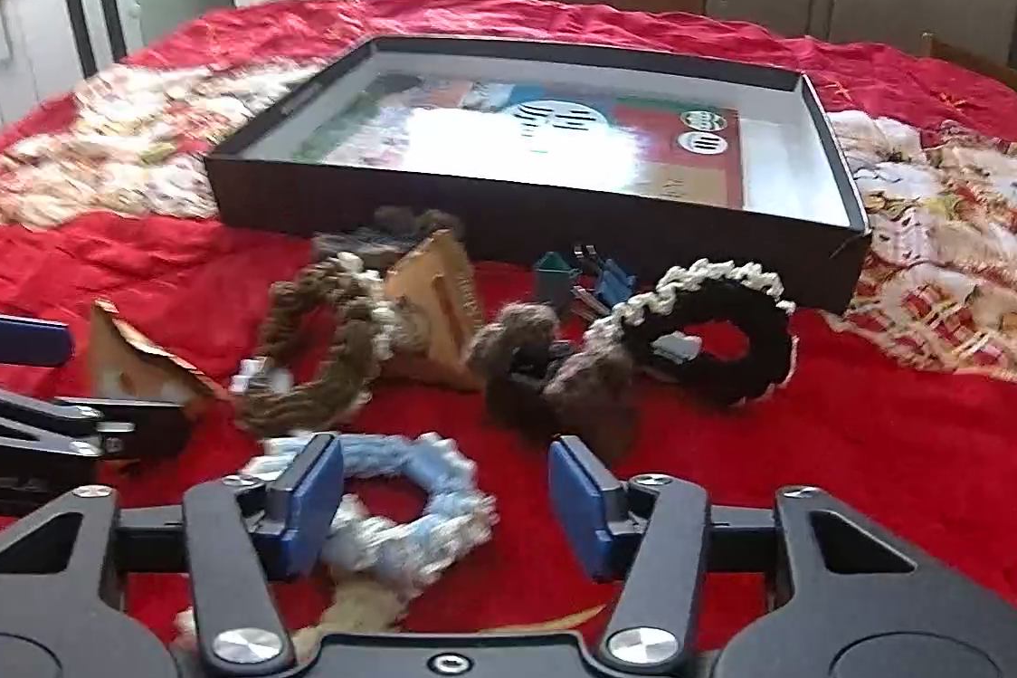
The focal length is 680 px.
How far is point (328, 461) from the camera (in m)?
0.111
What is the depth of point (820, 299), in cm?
25.8
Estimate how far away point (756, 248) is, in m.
0.257
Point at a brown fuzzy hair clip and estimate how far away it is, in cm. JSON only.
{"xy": [550, 387], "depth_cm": 19.4}
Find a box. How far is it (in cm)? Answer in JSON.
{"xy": [656, 158], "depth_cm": 36.9}
